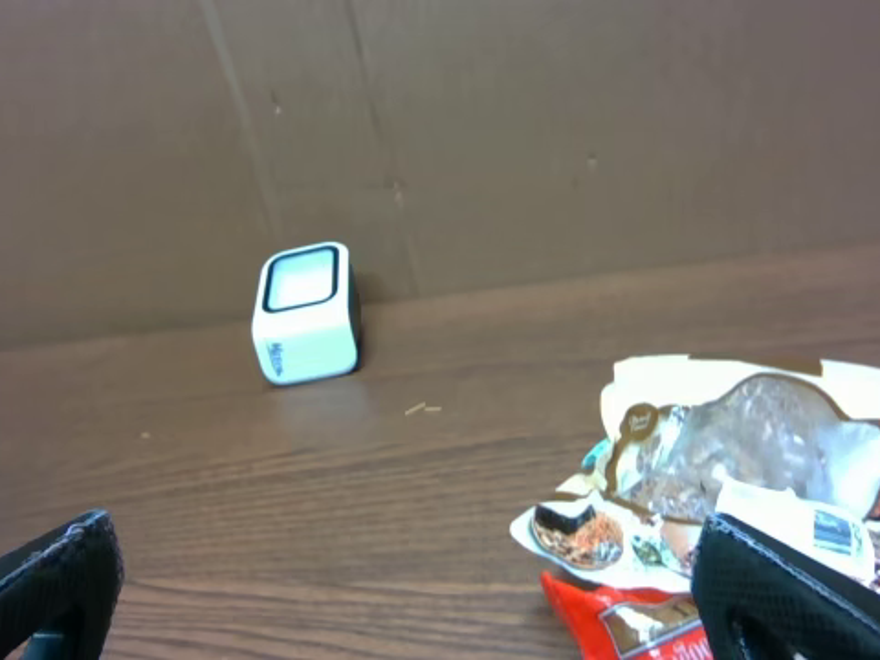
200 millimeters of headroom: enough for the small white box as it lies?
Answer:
yes
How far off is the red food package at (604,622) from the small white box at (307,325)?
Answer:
Just about 355 millimeters.
